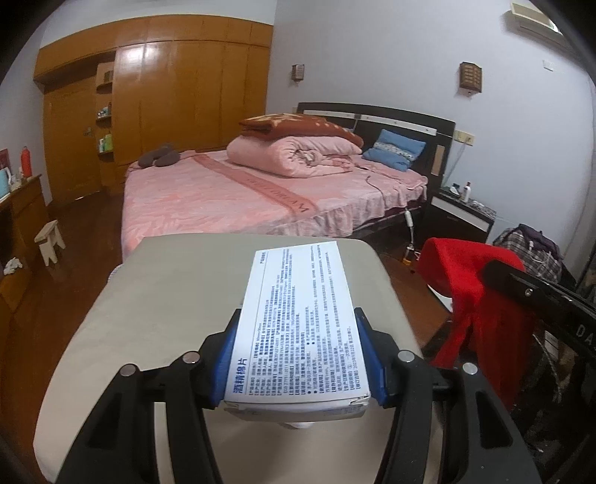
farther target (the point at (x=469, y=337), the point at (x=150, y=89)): The point at (x=150, y=89)
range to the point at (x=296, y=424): 0.19 m
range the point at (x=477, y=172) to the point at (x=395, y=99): 0.96 m
